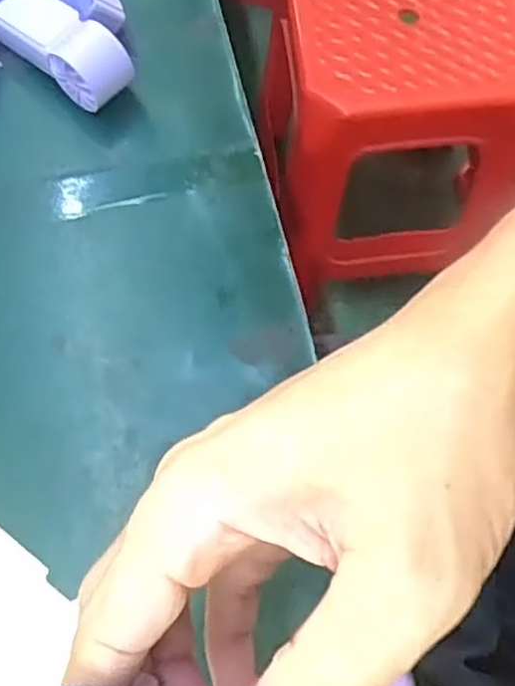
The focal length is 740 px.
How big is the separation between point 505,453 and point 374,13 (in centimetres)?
83.8

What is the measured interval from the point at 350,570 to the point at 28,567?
0.22 metres

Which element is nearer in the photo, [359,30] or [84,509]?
[84,509]

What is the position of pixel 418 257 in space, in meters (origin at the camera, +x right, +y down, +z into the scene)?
(0.231, -0.123, 1.065)

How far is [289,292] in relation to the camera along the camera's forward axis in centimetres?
38.3

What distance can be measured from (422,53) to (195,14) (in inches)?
18.90

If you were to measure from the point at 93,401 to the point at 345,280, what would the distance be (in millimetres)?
820

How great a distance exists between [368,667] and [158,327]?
24.4 centimetres

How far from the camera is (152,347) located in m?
0.38

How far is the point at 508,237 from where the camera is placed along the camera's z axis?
0.696 feet

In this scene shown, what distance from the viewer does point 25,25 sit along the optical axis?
418mm

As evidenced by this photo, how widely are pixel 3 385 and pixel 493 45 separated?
0.73 metres

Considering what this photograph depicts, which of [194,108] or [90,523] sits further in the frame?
[194,108]

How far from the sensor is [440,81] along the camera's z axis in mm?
837

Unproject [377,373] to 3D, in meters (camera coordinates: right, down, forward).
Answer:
(0.029, 0.007, 0.179)

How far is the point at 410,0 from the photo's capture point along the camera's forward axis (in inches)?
35.21

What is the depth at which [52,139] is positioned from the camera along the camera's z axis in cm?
42.5

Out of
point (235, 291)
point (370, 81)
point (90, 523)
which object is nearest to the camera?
point (90, 523)

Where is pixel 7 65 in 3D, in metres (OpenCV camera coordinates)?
(-0.153, -0.170, 0.444)

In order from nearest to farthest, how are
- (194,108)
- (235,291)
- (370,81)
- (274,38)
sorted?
(235,291) < (194,108) < (370,81) < (274,38)

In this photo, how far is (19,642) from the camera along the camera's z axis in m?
0.33

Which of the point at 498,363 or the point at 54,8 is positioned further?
the point at 54,8

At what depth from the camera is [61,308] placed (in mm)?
386
